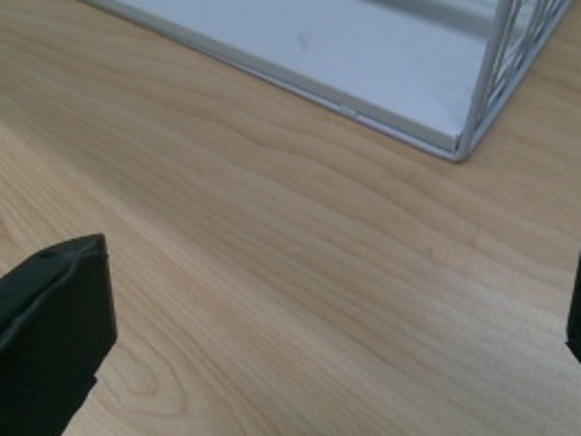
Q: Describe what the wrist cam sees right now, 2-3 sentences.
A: A light wood-grain surface fills most of the view, with a soft shadow across it. At the top is the corner of a grey wire frame with a flat pale panel inside. Dark gripper fingers show at the left and right edges.
Q: The rack at (479,115) and the spot at pixel (264,23): which of them is farther from the lens?
A: spot at pixel (264,23)
Q: In terms of distance to the camera, which is greater: the spot at pixel (360,362) or the spot at pixel (316,44)?
A: spot at pixel (316,44)
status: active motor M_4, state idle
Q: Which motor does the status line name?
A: M_4
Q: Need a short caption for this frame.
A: Wire basket corner on a wooden surface
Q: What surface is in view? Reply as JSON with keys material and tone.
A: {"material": "wood grain", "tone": "light brown"}
